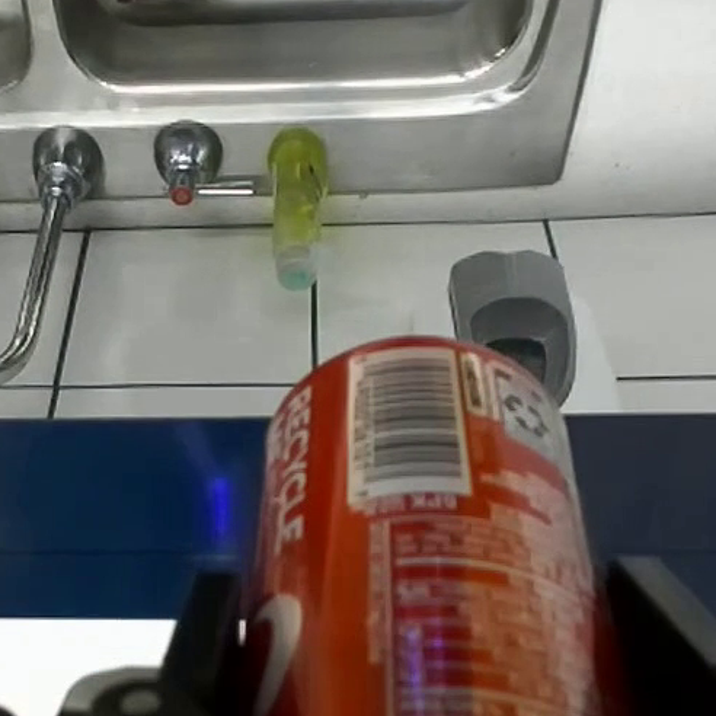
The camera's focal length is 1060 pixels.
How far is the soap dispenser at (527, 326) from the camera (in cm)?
67.5
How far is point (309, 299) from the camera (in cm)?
89.1
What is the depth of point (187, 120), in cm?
87.2
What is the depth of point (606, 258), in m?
0.898
